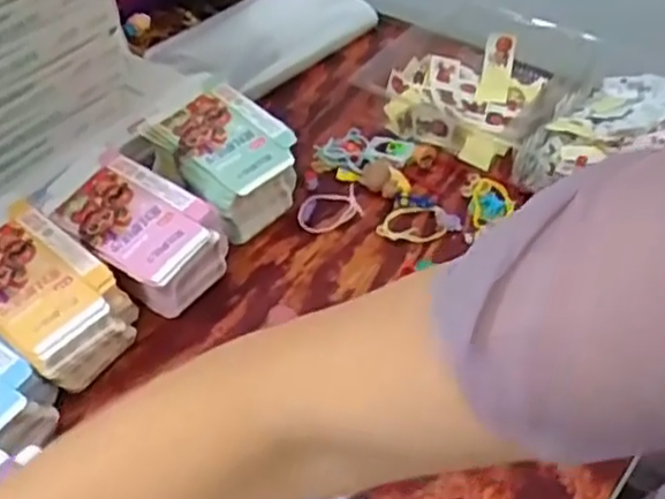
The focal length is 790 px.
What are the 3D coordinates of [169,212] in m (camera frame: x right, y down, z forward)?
(-0.129, -0.029, 0.622)

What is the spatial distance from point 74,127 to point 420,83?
1.102 ft

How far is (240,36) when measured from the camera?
38.08 inches

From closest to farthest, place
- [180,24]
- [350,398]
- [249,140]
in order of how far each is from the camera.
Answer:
1. [350,398]
2. [249,140]
3. [180,24]

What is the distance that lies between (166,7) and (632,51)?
0.567 metres

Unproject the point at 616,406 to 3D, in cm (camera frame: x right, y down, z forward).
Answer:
(8.4, 4.7, 23.6)

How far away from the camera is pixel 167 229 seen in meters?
0.612

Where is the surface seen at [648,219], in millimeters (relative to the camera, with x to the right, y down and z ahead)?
(88, -8, 221)

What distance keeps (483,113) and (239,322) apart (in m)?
0.331

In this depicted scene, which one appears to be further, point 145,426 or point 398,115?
point 398,115

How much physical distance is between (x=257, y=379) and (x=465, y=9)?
694 millimetres

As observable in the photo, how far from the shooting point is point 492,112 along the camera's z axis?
0.772 meters

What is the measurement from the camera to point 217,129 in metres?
0.687

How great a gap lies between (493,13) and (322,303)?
1.466ft

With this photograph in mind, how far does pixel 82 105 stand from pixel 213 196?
0.527ft

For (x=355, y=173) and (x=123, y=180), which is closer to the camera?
(x=123, y=180)

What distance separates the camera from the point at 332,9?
3.044 feet

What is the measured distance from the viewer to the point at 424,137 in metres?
0.761

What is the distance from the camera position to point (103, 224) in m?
0.613

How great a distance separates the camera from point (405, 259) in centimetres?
67.3

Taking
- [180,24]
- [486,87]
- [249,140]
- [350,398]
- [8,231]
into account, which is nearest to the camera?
[350,398]

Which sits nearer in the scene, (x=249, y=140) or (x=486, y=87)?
(x=249, y=140)

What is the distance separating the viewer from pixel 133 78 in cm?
77.5
